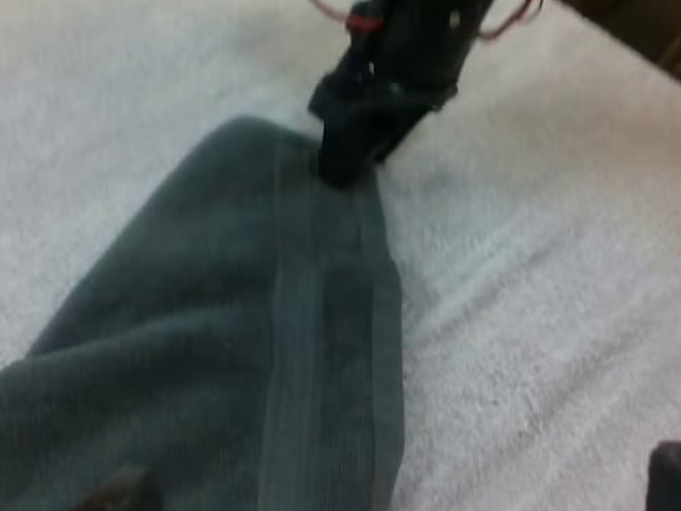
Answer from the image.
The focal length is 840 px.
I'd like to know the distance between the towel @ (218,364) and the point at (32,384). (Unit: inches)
3 in
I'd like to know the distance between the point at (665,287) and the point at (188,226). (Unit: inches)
11 in
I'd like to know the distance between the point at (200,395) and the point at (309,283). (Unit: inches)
4 in
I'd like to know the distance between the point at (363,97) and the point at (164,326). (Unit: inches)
6 in
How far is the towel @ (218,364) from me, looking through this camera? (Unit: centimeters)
42 cm
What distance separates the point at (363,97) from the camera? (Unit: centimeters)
45 cm
